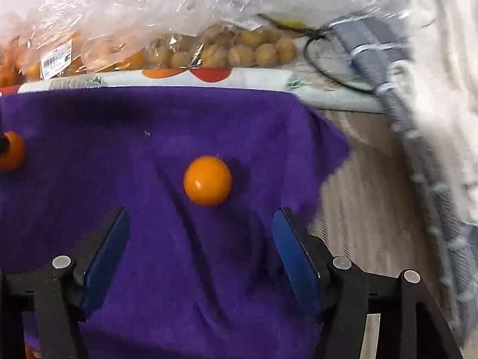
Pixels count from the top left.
Let's figure out how wide the small orange at [207, 181] is. Use inches. Number only. Answer: 1.2
Distance of the small orange at [207, 181] from the lens? Use inches. Number only. Answer: 6.3
